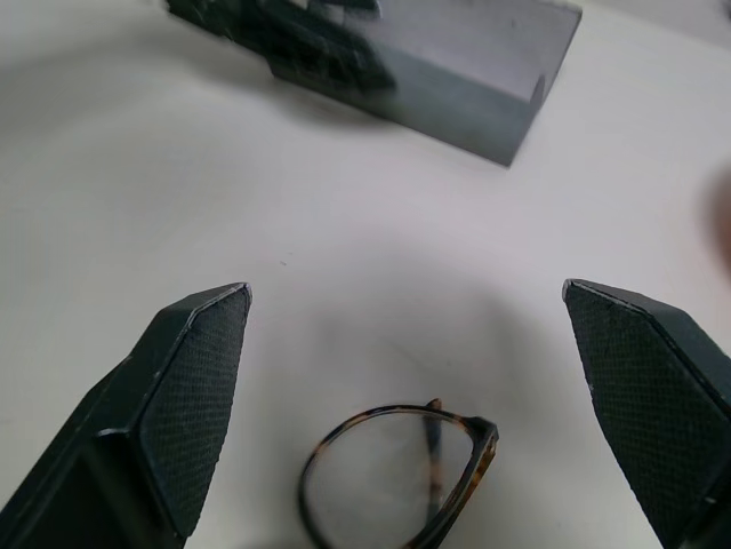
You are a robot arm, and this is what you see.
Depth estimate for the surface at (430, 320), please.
roughly 17.4cm
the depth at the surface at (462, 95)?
roughly 23.2cm
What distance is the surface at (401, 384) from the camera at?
roughly 15.8cm
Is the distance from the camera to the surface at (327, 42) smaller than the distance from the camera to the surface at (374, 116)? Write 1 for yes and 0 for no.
1
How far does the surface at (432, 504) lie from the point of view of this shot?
roughly 13.4cm
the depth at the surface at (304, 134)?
roughly 24.9cm
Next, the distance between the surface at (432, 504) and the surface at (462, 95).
roughly 19.1cm
